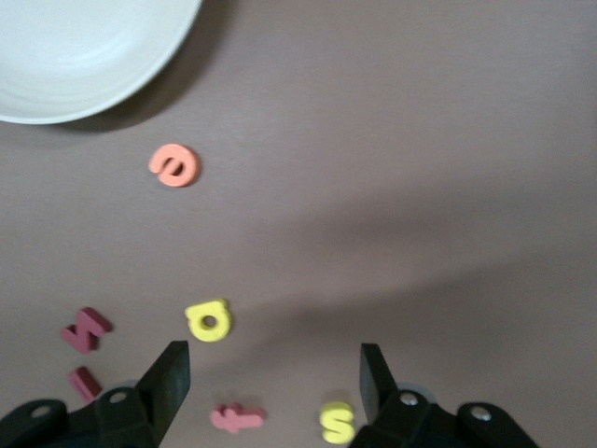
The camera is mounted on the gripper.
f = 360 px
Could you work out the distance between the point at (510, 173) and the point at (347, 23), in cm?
The straight-line distance between the point at (510, 173) and the point at (347, 23) is 13.2cm.
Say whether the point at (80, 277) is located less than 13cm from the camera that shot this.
no
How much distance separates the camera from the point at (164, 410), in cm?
The point at (164, 410) sits 12.7cm from the camera.
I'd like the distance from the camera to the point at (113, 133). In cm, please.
The depth of the point at (113, 133) is 22.1cm.
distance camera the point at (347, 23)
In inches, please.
The camera sees the point at (347, 23) at a depth of 8.2in.
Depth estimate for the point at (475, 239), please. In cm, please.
Looking through the camera, the point at (475, 239) is about 22.1cm away.
